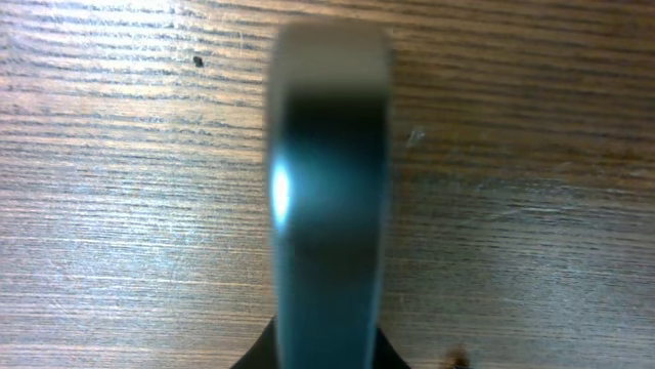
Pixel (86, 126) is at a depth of 3.5in.
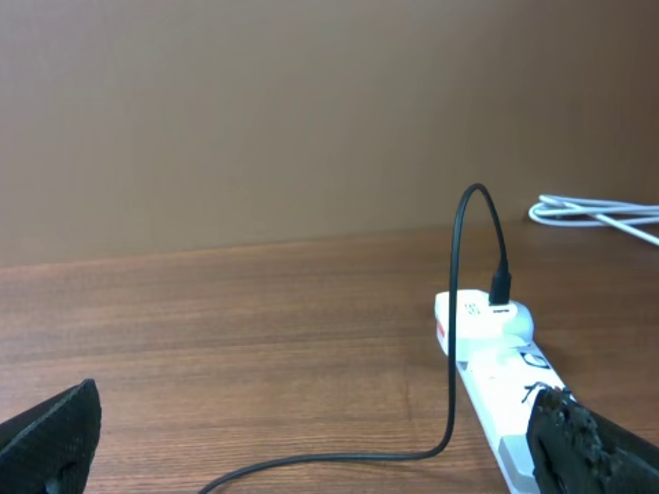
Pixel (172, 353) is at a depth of 16.5in.
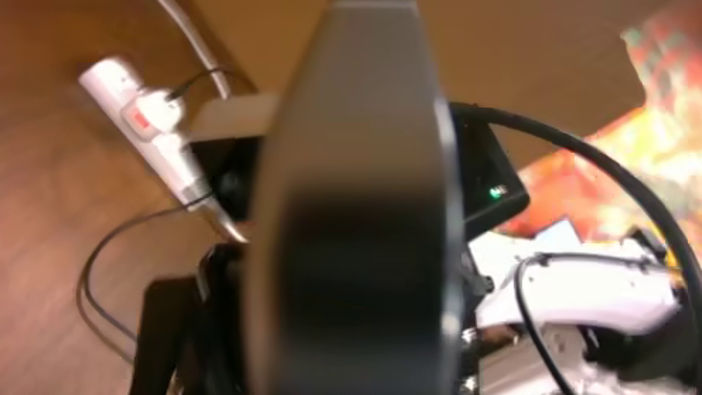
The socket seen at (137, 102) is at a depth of 20.5in.
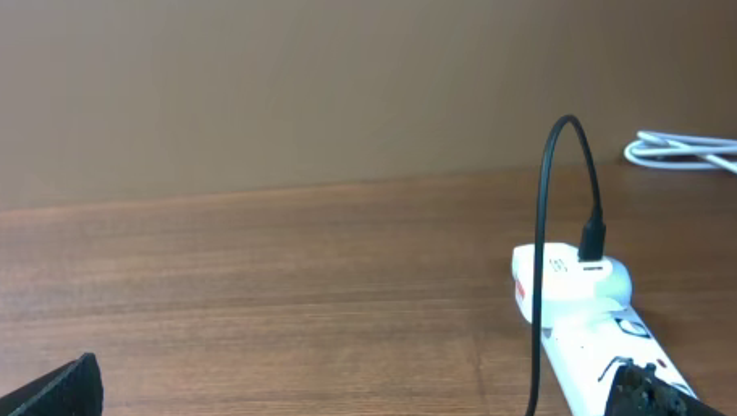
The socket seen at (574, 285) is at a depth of 13.1in.
